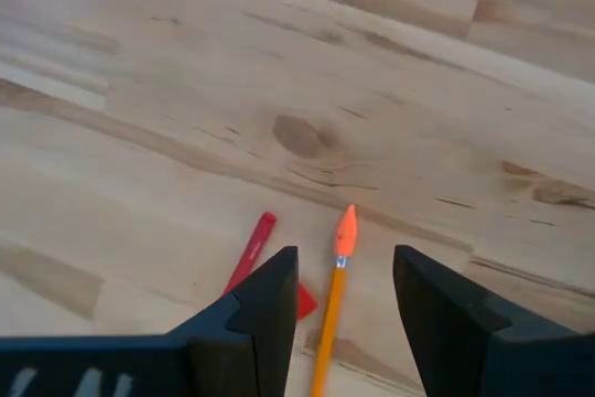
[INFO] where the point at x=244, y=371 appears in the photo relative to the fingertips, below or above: below
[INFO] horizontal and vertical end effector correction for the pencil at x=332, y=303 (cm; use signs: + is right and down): -0.2, 6.3
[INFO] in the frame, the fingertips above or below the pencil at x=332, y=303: above
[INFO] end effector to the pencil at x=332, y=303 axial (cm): 6.3
